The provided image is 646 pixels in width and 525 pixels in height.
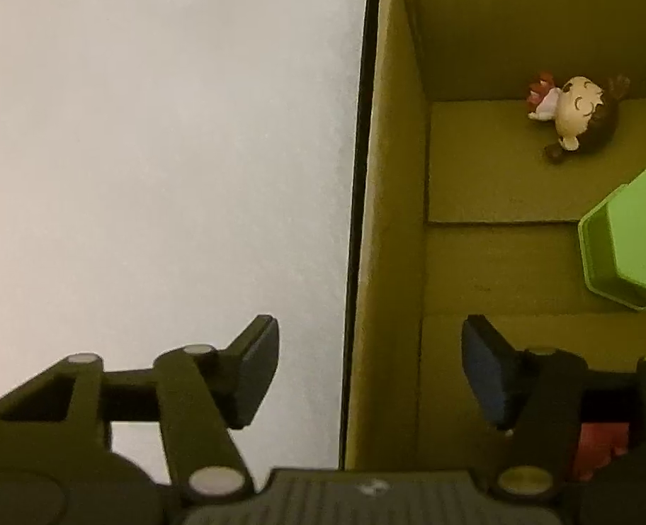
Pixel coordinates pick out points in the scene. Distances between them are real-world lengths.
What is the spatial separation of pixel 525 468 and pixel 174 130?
30.7cm

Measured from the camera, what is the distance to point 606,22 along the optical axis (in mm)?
176

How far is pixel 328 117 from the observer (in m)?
0.286

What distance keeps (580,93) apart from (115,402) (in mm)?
205

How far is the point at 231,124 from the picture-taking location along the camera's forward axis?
308 mm

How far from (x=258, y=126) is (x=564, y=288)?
0.630ft

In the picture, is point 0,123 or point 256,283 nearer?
point 256,283

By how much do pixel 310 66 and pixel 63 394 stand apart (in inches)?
10.27

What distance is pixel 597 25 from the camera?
0.587 ft

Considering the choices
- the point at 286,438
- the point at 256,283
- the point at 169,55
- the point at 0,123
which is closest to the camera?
the point at 286,438

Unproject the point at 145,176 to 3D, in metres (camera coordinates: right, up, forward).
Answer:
(-0.113, 0.052, 0.317)

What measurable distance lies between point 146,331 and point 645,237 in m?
0.243

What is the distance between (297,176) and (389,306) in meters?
0.140

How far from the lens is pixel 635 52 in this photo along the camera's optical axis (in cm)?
18.8

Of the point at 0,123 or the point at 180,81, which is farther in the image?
the point at 0,123

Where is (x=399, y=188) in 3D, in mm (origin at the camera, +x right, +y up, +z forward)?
(25, 25, 172)

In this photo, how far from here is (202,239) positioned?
0.285 m

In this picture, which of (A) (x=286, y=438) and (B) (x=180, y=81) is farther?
(B) (x=180, y=81)

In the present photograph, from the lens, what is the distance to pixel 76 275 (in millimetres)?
310

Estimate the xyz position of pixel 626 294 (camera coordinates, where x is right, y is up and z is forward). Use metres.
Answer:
(0.114, -0.015, 0.177)

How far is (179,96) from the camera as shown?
0.333 m

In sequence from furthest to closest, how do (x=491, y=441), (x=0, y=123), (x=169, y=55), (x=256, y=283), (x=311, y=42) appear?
(x=0, y=123), (x=169, y=55), (x=311, y=42), (x=256, y=283), (x=491, y=441)

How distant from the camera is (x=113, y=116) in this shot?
351mm
